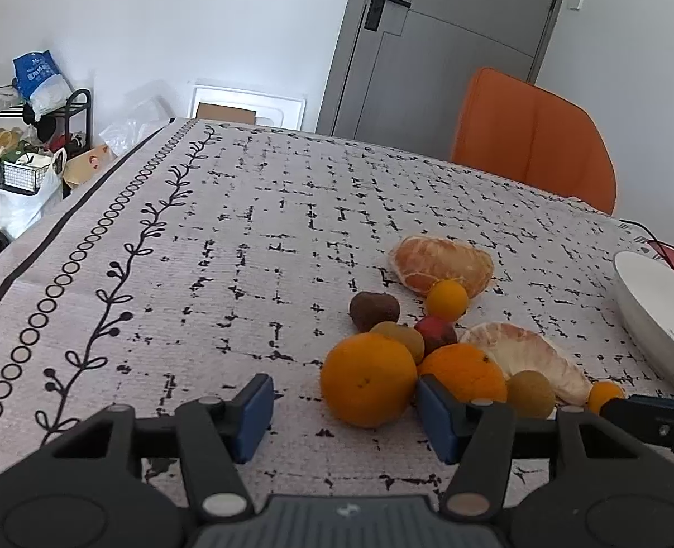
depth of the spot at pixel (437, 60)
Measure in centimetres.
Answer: 152.7 centimetres
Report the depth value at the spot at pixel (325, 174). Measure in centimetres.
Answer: 38.5 centimetres
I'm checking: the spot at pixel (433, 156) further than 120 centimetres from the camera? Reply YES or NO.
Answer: YES
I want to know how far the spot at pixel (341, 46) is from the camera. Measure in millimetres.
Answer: 1468 millimetres
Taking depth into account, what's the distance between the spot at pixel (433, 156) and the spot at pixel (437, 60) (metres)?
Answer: 0.432 metres
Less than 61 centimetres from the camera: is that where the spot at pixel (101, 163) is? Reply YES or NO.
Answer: NO
